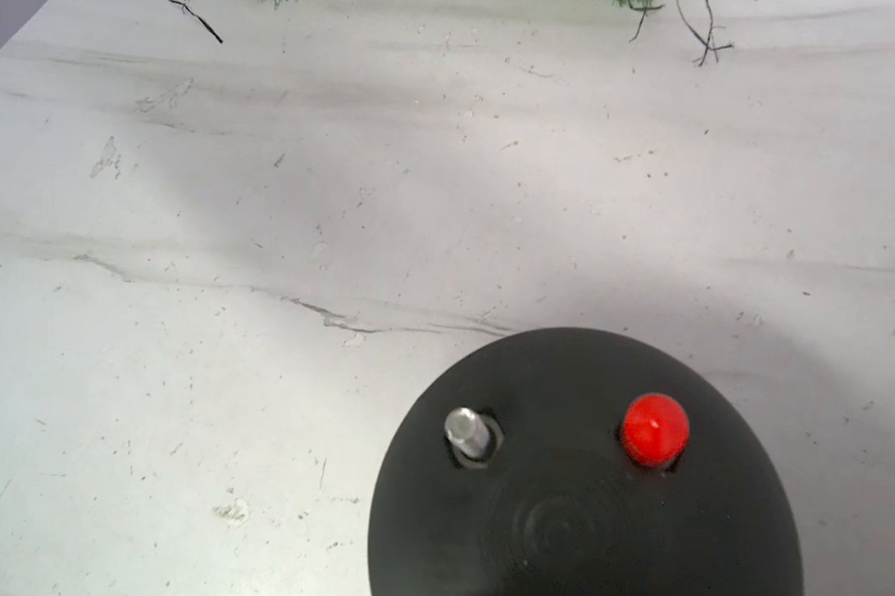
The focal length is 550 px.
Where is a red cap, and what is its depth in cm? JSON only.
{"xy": [653, 435], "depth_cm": 10.9}
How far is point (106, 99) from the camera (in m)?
0.38
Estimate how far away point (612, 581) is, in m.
0.11
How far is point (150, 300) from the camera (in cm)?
31.2
